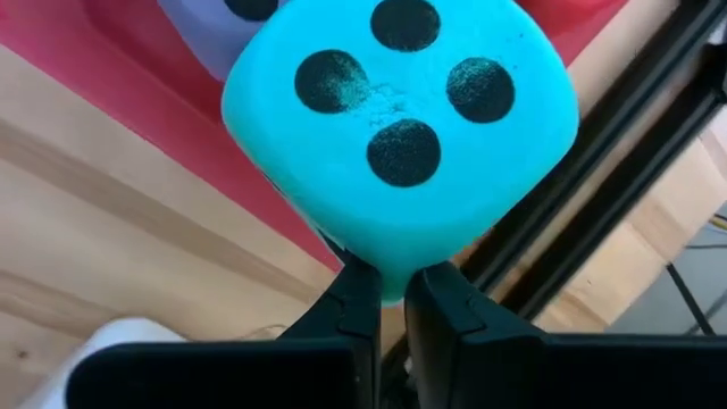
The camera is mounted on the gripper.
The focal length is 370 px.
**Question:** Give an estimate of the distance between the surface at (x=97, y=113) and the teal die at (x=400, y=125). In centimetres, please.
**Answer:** I'd say 17.1 centimetres.

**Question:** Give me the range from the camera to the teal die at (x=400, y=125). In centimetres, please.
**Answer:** About 9.0 centimetres from the camera.

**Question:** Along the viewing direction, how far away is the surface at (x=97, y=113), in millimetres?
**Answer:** Looks like 182 millimetres.

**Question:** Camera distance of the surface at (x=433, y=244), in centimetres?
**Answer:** Roughly 8.9 centimetres.

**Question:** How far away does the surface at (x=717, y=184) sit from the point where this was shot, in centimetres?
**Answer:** The depth is 31.3 centimetres.

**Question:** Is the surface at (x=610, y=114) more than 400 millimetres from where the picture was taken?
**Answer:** No.

